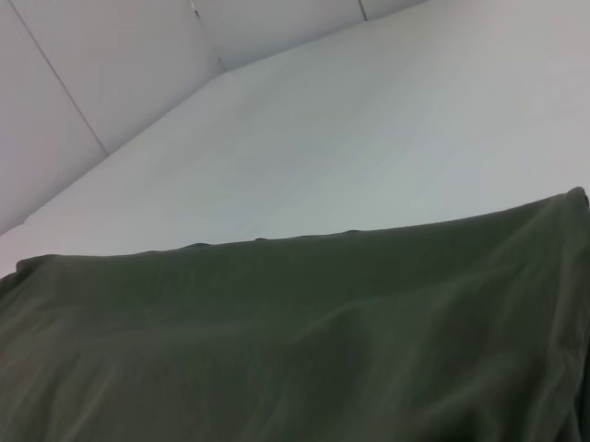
### How much distance separates the camera from point (210, 358)?
13.1 inches

### I'm trying to tell which is farther from the camera, point (517, 215) or point (108, 38).
point (108, 38)

### how far away is point (75, 40) from point (144, 80)
6.0 inches

### Say the depth of point (144, 80).
44.4 inches

### For my depth test, please say which of point (75, 40) and point (311, 77) is the farther object.
point (75, 40)

### how far away is point (142, 421) from the camera in this shot
12.4 inches

### I'm wondering how far point (210, 358) is from point (142, 421).
1.9 inches

